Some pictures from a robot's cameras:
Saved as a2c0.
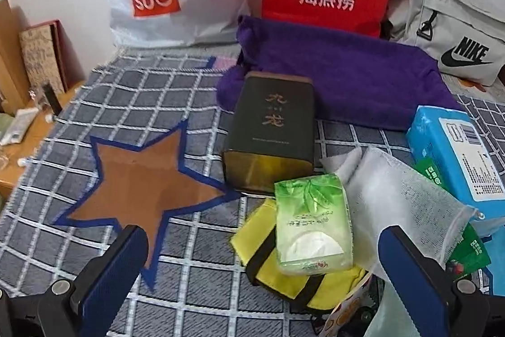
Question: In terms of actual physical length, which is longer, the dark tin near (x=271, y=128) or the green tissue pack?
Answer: dark tin

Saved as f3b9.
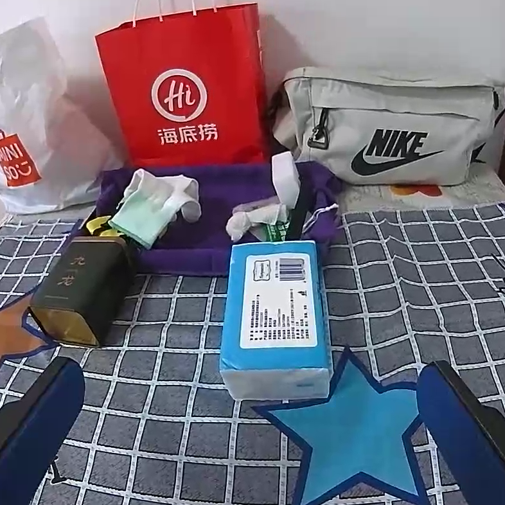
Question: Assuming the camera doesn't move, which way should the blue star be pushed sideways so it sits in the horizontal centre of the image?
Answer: left

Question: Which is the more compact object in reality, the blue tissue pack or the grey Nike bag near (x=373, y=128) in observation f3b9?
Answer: blue tissue pack

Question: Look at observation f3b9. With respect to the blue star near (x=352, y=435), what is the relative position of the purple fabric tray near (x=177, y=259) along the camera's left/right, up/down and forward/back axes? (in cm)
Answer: left by 16.9, then up by 14.3, then forward by 16.0

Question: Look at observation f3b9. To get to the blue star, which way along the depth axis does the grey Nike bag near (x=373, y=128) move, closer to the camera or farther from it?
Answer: closer

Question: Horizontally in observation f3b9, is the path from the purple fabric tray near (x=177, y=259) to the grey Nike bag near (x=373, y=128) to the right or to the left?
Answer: right

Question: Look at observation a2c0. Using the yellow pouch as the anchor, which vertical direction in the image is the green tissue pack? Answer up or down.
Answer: up

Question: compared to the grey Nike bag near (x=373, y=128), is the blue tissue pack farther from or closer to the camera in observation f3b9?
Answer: closer

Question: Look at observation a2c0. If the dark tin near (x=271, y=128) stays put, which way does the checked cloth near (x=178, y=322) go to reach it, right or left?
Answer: right

